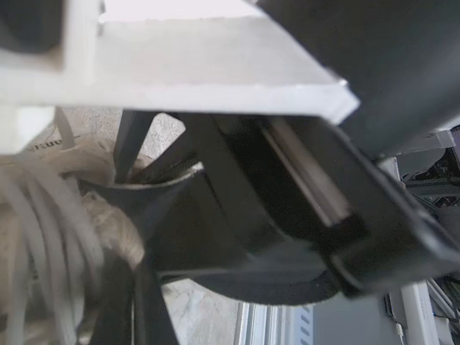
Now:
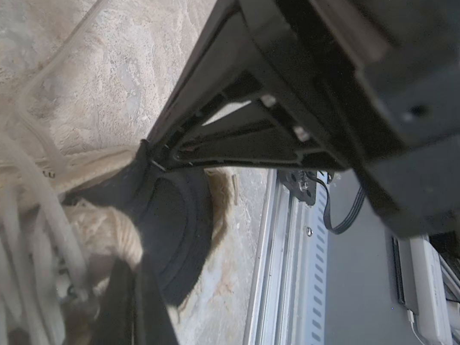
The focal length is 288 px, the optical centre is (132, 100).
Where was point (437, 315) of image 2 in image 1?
[424, 328]
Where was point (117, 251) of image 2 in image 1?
moved
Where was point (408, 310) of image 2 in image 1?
[396, 323]
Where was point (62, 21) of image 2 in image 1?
hidden
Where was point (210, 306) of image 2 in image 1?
[202, 307]
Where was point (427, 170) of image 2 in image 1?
moved
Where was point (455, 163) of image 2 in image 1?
moved
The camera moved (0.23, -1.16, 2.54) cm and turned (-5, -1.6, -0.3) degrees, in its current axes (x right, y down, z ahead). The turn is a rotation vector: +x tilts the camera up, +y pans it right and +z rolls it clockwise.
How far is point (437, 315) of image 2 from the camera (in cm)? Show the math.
Match in image 1: (424, 328)
Lens distortion: small, but non-square pixels can throw off triangulation
Estimated depth ~ 45.4 cm
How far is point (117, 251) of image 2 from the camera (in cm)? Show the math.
Match in image 1: it moved, so can't triangulate
Estimated depth ~ 9.3 cm
